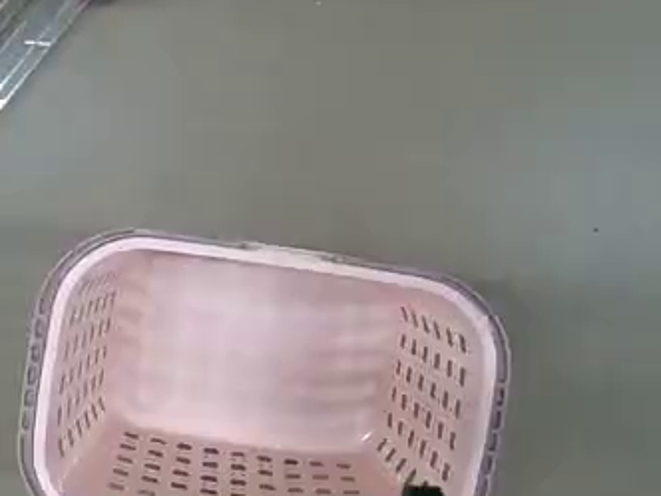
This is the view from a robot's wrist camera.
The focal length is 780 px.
> Let me know the depth of pixel x=241, y=303.
Options: 35.1 cm | 19.0 cm | 64.7 cm
64.7 cm
> how far apart pixel x=216, y=8 and the pink basket at x=267, y=397
Options: 32.9 cm | 7.4 cm | 3.5 cm | 15.6 cm
32.9 cm
> Determine whether the pink basket at x=267, y=397 is positioned at a distance of less than 120 cm from the camera.
Options: Yes | No
Yes
